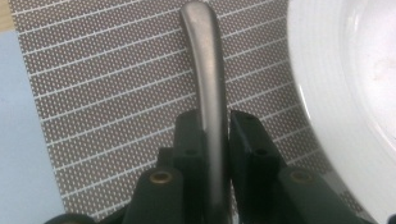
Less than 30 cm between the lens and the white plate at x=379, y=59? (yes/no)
Yes
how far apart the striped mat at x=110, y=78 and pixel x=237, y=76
6.6 cm
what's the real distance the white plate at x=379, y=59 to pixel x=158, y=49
11.9 cm
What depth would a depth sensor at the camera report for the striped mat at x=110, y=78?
14.1 cm
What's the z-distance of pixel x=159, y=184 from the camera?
6.8 cm
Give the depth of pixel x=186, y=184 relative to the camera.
7.7 cm
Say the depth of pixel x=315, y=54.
12.2 cm
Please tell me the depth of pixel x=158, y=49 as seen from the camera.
14.8 cm
